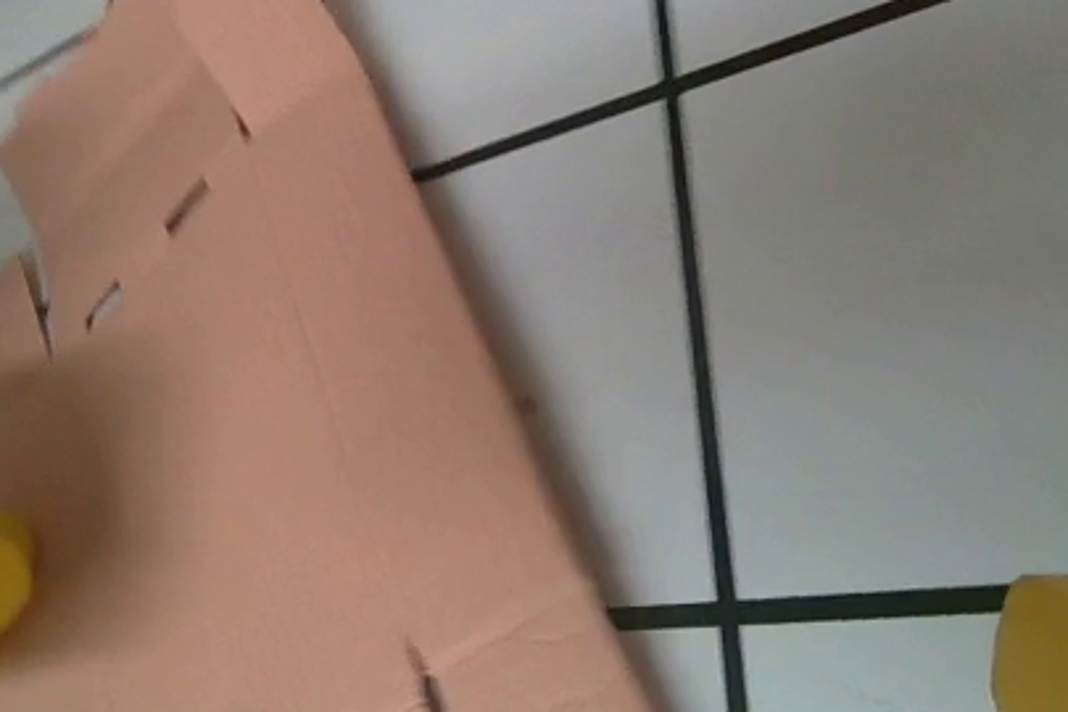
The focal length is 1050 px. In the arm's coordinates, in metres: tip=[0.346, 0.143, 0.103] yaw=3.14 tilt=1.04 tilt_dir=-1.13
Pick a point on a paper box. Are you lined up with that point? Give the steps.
Paper box: pixel (312, 647)
Going straight down, the gripper lands at: (836, 672)
Error right in the picture ≈ -0.109 m
Error up in the picture ≈ 0.010 m
Picture right, in the arm's axes = (cos(yaw), sin(yaw)) = (cos(3.14), sin(3.14)) = (-1.000, 0.002)
Picture up, in the arm's axes = (-sin(yaw), cos(yaw)) = (-0.002, -1.000)
Move = error right × picture right + error up × picture up = -0.109 × (-1.000, 0.002) + 0.010 × (-0.002, -1.000) = (0.109, -0.010) m
Target = tip + move = (0.346, 0.143) + (0.109, -0.010) = (0.455, 0.133) m
Distance to move = √(0.109² + (-0.010)²) = 0.109 m
Lined up (within 0.02 m)? 0.109 ≥ 0.02, so no
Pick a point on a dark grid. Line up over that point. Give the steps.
Dark grid: pixel (963, 594)
Going straight down, the gripper lands at: (836, 672)
Error right in the picture ≈ 0.020 m
Error up in the picture ≈ 0.010 m
Picture right, in the arm's axes = (cos(yaw), sin(yaw)) = (cos(3.14), sin(3.14)) = (-1.000, 0.002)
Picture up, in the arm's axes = (-sin(yaw), cos(yaw)) = (-0.002, -1.000)
Move = error right × picture right + error up × picture up = 0.020 × (-1.000, 0.002) + 0.010 × (-0.002, -1.000) = (-0.020, -0.010) m
Target = tip + move = (0.346, 0.143) + (-0.020, -0.010) = (0.326, 0.133) m
Distance to move = √((-0.020)² + (-0.010)²) = 0.022 m
Lined up before moving (within 0.02 m)? 0.022 ≥ 0.02, so no
